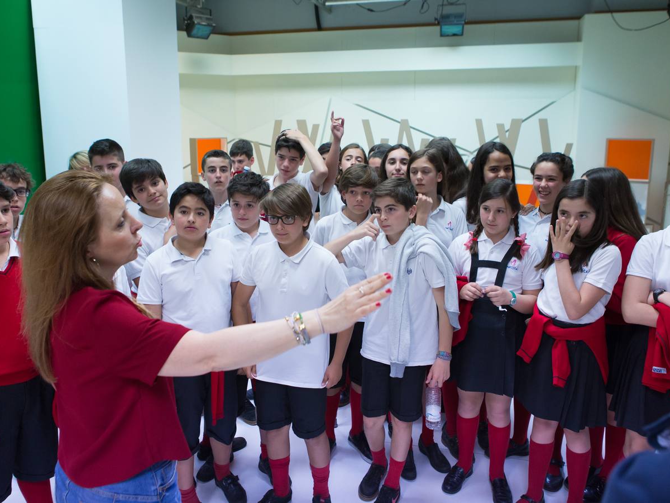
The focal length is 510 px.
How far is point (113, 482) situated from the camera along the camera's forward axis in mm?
1225

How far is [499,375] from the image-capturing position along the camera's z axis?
2.47 meters

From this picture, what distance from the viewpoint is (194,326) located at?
2343 millimetres

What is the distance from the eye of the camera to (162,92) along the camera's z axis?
183 inches

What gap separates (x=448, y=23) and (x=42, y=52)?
16.2 feet

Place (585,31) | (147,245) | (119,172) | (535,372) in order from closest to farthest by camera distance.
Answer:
(535,372), (147,245), (119,172), (585,31)

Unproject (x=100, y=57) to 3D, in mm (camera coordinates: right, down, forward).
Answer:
(-1996, -1648, 4288)

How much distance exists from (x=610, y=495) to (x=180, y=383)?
204 cm

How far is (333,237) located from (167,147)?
2519 millimetres

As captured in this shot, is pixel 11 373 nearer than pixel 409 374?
Yes

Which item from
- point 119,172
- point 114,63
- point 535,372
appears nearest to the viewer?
point 535,372

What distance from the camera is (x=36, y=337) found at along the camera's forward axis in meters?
1.22

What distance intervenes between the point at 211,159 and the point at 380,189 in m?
1.58

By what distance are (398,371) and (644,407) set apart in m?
1.04

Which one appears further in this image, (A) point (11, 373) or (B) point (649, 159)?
(B) point (649, 159)

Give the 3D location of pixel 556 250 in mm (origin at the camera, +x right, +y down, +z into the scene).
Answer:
(986, -6, 2271)

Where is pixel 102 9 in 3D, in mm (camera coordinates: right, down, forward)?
(-1935, -2013, 4187)

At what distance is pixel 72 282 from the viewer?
119cm

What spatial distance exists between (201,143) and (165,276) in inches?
241

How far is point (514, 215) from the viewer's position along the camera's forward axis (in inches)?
100

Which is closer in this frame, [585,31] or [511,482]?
[511,482]

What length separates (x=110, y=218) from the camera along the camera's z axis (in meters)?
1.25

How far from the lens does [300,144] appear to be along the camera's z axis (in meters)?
3.37
